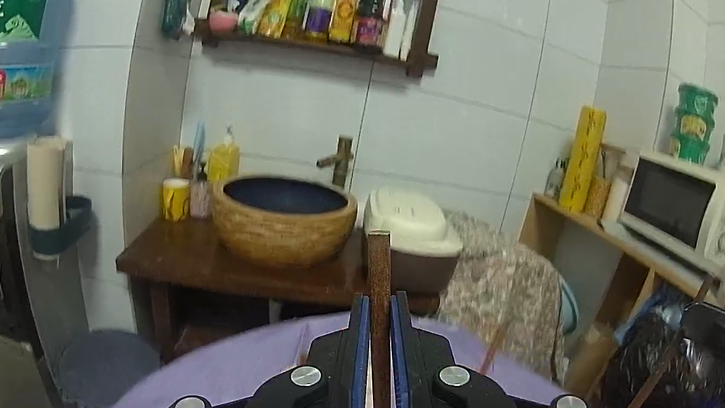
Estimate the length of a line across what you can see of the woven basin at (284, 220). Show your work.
Real span ≈ 35.2 cm
Edges: (210, 215), (353, 228)
Span in pixels = √((353 - 210)² + (228 - 215)²) = 144 px
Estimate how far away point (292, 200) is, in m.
1.082
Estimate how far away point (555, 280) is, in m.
0.953
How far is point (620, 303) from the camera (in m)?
1.078
